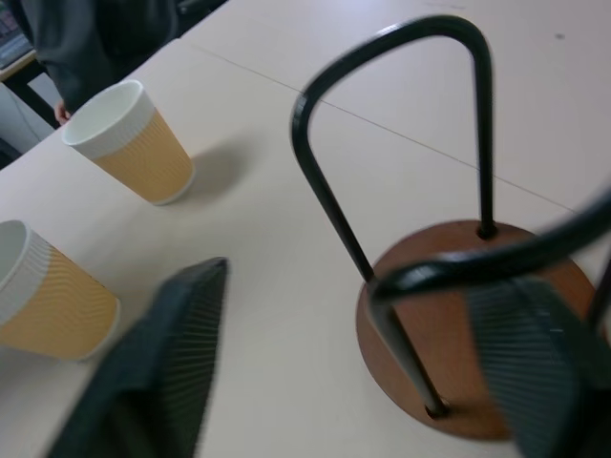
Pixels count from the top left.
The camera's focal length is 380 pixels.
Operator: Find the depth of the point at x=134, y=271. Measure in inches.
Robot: 11.7 in.
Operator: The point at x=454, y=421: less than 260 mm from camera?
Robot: Yes.
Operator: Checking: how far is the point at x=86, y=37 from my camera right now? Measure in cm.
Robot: 84.2 cm.
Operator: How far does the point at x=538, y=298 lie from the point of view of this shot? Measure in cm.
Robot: 7.3 cm.
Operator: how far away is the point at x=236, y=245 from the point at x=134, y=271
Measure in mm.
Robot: 92 mm.
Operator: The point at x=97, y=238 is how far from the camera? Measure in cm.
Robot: 33.9 cm.
